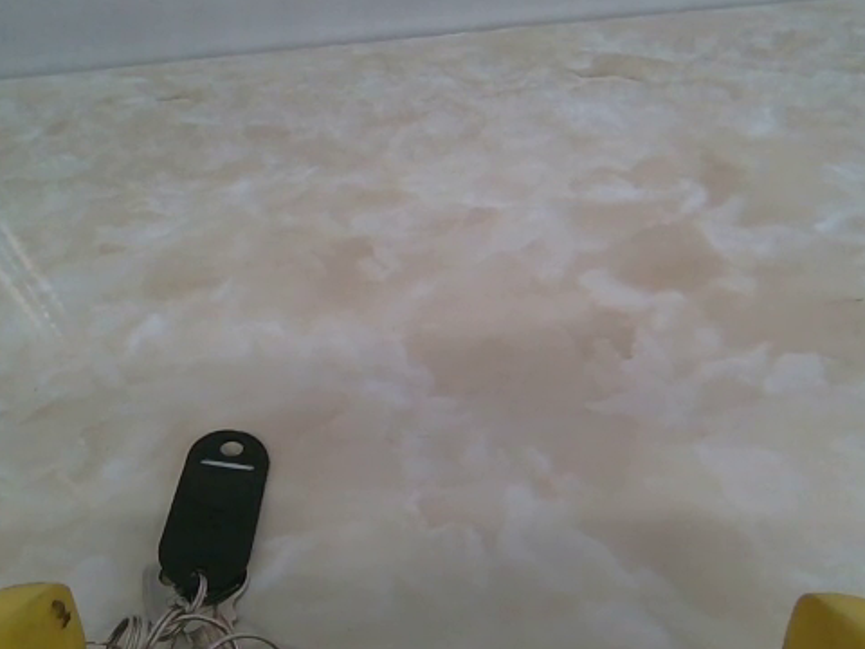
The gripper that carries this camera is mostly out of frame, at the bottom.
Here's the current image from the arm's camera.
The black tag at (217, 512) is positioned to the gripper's left.
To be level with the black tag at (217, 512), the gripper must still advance 7.8 centimetres.
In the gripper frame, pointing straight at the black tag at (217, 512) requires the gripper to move down.
